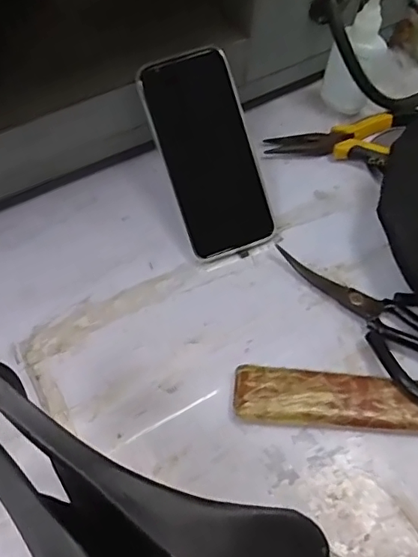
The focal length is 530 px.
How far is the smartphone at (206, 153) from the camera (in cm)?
43.6
